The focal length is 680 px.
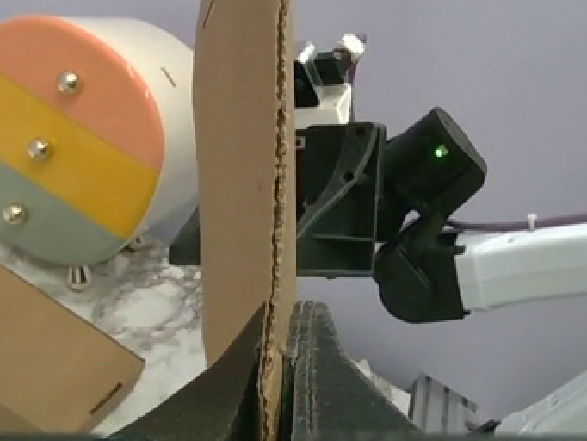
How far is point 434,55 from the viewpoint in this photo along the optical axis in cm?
76.6

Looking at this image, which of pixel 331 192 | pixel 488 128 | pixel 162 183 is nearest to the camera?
pixel 331 192

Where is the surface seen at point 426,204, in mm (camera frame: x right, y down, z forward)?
(103, -13, 520)

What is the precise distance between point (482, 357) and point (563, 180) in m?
0.270

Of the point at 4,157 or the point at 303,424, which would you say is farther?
the point at 4,157

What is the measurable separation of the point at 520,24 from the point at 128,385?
0.550 meters

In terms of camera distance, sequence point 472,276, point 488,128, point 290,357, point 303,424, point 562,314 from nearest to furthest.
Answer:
point 303,424, point 290,357, point 472,276, point 488,128, point 562,314

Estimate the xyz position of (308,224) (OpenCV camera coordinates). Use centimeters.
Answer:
(1.0, 0.3, 40.4)

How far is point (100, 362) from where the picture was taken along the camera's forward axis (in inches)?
23.94

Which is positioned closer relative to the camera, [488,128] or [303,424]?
[303,424]

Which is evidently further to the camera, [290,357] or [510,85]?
[510,85]

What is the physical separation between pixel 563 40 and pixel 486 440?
2.530ft

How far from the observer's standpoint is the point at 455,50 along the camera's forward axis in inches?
29.81

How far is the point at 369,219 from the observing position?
0.435 metres

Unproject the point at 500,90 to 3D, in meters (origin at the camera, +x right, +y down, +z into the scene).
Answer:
(0.234, -0.147, 0.756)

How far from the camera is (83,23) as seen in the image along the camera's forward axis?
0.649m

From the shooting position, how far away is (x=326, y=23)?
78.9 centimetres

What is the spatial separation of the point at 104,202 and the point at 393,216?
11.59 inches

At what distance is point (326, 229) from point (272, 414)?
1.087 feet

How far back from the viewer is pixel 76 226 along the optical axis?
681 millimetres

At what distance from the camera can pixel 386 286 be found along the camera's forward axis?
523 millimetres

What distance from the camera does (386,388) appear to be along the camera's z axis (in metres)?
0.855

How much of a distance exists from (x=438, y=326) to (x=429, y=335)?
0.058 feet
